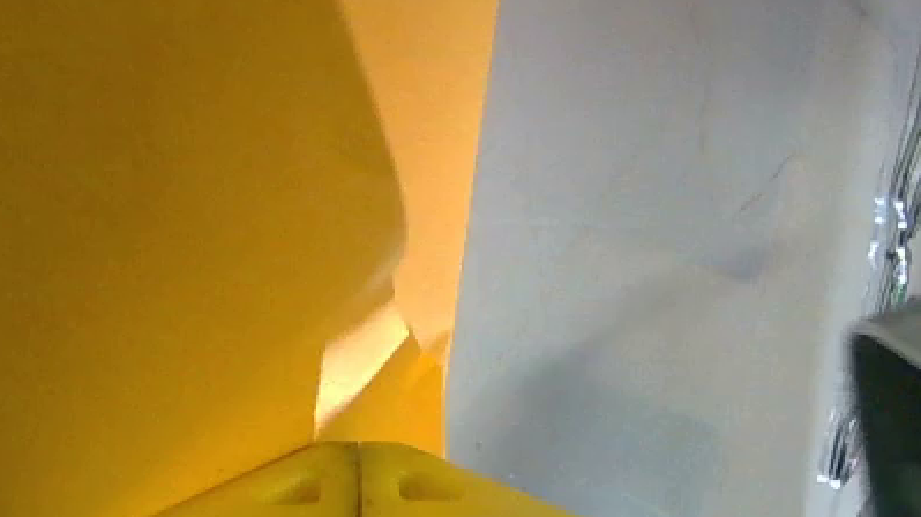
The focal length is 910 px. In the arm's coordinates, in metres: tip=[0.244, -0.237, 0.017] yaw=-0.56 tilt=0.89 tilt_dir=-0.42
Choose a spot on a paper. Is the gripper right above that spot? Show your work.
Paper: at (68, 63)
Going straight down, the gripper lands at: (332, 476)
Error right in the image ≈ -0.027 m
Error up in the image ≈ 0.050 m
Image right, in the arm's axes = (cos(yaw), sin(yaw)) = (cos(-0.56), sin(-0.56)) = (0.847, -0.531)
Image up, in the arm's axes = (-sin(yaw), cos(yaw)) = (0.531, 0.847)
Move = error right × image right + error up × image up = -0.027 × (0.847, -0.531) + 0.050 × (0.531, 0.847) = (0.004, 0.057) m
Target = tip + move = (0.244, -0.237) + (0.004, 0.057) = (0.248, -0.180) m
Length of the move = √(0.004² + 0.057²) = 0.057 m
Lined up (within 0.02 m)? 0.057 ≥ 0.02, so no
